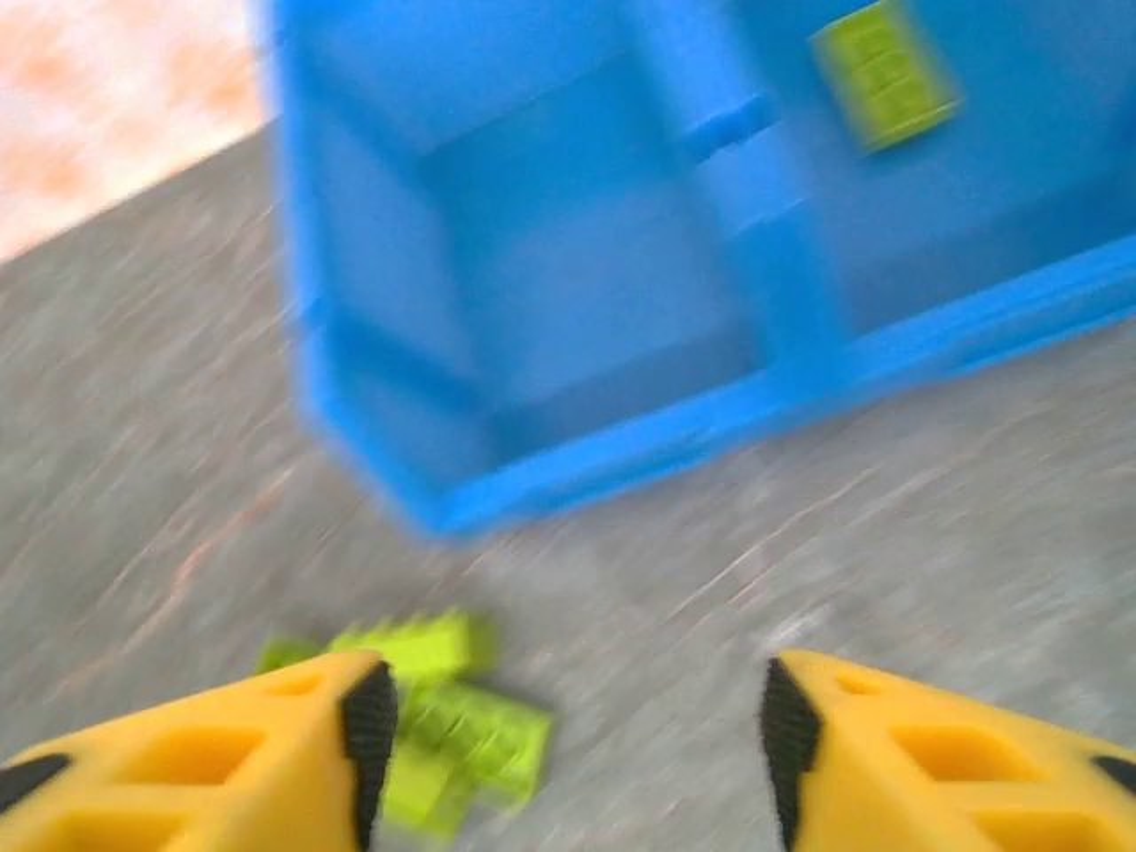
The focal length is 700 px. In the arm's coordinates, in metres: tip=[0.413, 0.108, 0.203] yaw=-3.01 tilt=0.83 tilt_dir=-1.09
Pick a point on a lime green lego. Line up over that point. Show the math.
Lime green lego: at (893, 93)
Spot straight below the gripper: (752, 655)
Offset right in the image ≈ 0.078 m
Offset up in the image ≈ 0.223 m
Image right, in the arm's axes = (cos(yaw), sin(yaw)) = (cos(-3.01), sin(-3.01)) = (-0.991, -0.131)
Image up, in the arm's axes = (-sin(yaw), cos(yaw)) = (0.131, -0.991)
Move = offset right * image right + offset up * image up = 0.078 * (-0.991, -0.131) + 0.223 * (0.131, -0.991) = (-0.048, -0.231) m
Target = tip + move = (0.413, 0.108) + (-0.048, -0.231) = (0.365, -0.123) m
Length of the move = sqrt((-0.048)^2 + (-0.231)^2) = 0.236 m
Lined up already (within 0.02 m)? 0.236 >= 0.02, so no
